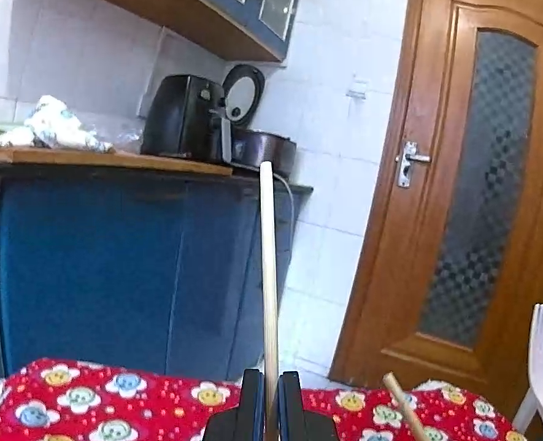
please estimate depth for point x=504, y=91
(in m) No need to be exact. 1.2 m
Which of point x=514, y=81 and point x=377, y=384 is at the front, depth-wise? Point x=514, y=81
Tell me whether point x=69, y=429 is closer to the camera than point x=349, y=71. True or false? True
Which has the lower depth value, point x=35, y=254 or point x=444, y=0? Point x=35, y=254
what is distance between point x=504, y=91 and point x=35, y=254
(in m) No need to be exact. 1.6 m
